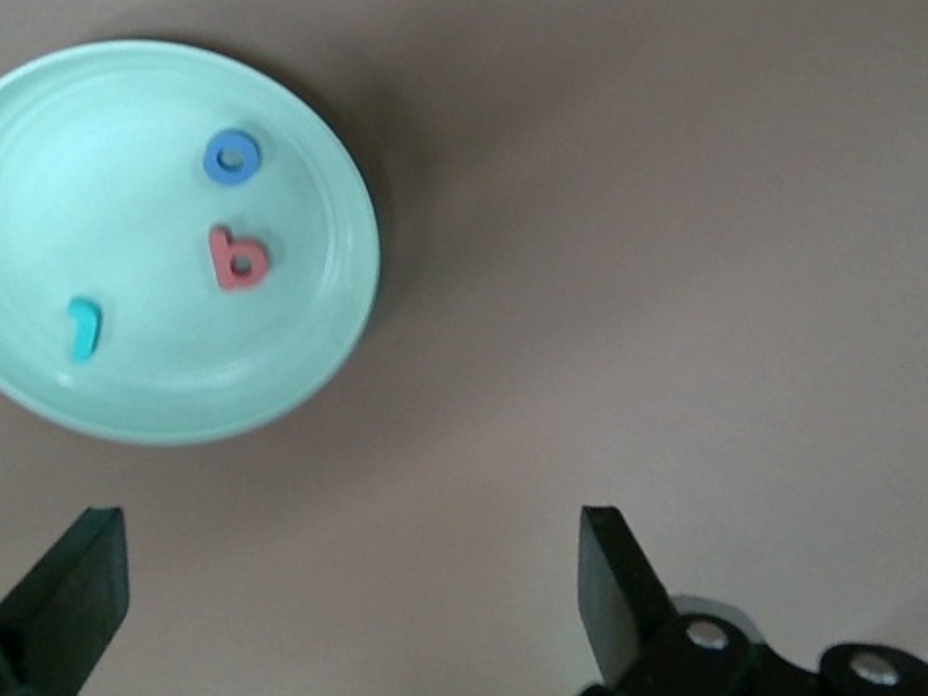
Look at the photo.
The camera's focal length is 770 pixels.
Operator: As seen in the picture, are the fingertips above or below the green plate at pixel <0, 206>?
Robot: Below
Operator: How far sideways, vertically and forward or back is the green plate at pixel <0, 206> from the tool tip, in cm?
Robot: Left: 17.0 centimetres / up: 5.9 centimetres / forward: 18.1 centimetres
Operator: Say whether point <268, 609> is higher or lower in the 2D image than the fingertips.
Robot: Lower
